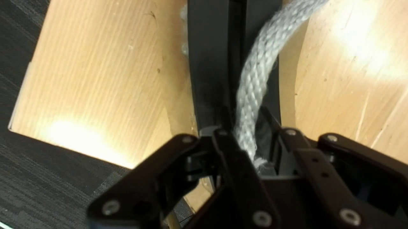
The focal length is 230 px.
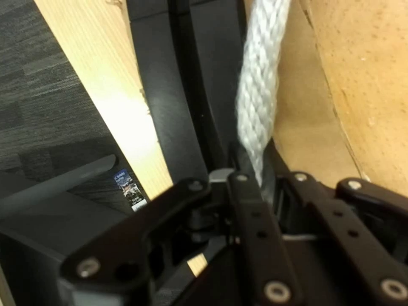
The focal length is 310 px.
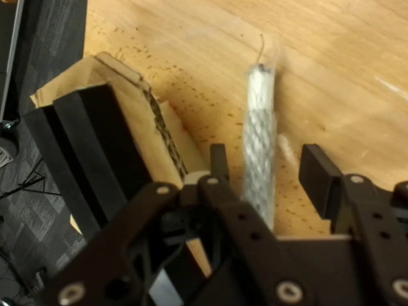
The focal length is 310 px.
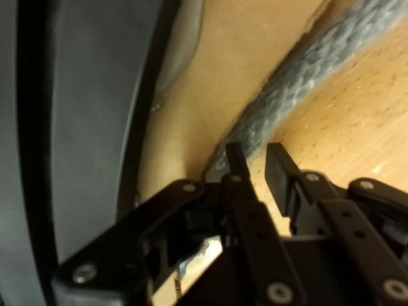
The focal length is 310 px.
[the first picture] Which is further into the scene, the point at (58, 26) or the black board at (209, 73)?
I'd go with the point at (58, 26).
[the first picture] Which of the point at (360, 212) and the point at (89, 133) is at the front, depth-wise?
It's the point at (360, 212).
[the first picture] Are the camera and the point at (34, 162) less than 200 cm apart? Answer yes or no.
Yes.
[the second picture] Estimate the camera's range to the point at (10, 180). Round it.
The camera is 142 cm from the point at (10, 180).
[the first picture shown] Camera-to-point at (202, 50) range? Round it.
Roughly 16 cm from the viewpoint.
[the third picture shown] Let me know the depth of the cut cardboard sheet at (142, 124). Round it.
16 cm, roughly.
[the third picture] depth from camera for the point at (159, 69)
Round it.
Approximately 22 cm.
